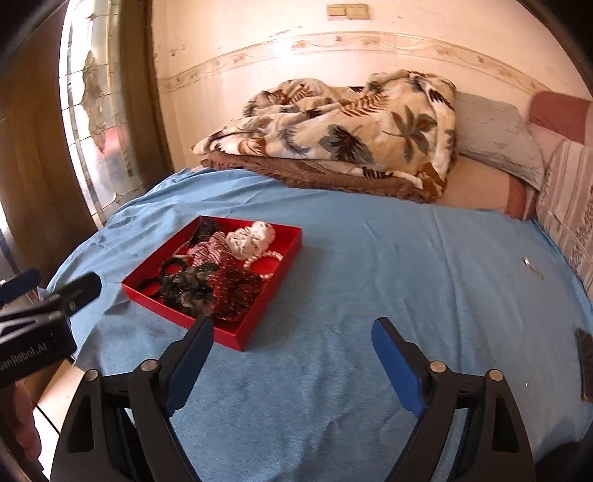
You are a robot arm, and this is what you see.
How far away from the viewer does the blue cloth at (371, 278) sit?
337 millimeters

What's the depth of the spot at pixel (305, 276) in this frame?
351 millimeters

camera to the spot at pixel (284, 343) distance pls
256 millimeters

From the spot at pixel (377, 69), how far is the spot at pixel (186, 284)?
953 millimeters

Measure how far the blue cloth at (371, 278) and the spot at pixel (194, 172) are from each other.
812 millimeters

